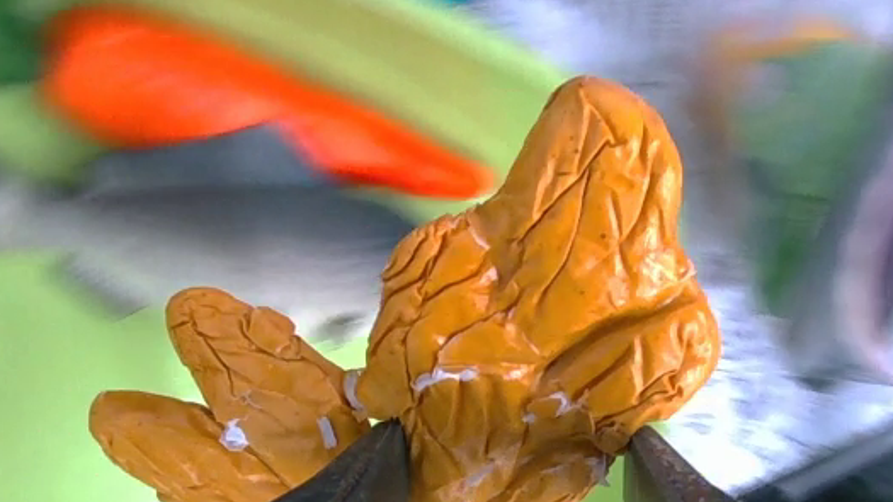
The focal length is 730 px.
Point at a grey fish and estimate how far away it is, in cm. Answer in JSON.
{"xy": [203, 213], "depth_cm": 24.3}
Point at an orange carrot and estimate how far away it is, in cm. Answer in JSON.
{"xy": [152, 82], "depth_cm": 22.3}
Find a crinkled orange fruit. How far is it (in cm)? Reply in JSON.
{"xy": [548, 341], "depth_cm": 13.0}
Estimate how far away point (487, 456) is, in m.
0.14
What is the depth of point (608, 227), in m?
0.13
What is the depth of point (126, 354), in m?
0.26
